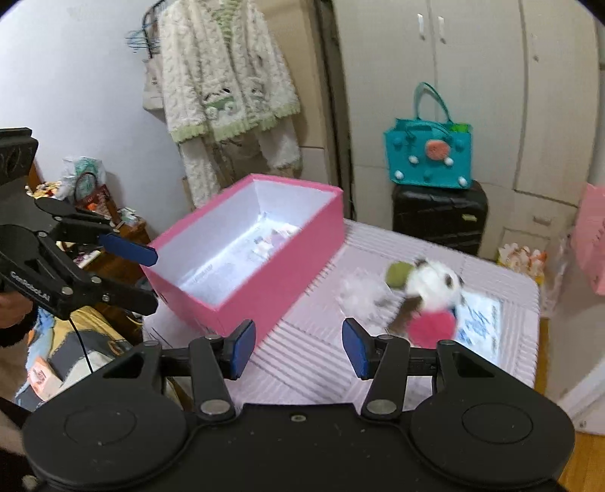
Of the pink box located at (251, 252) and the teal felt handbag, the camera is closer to the pink box.
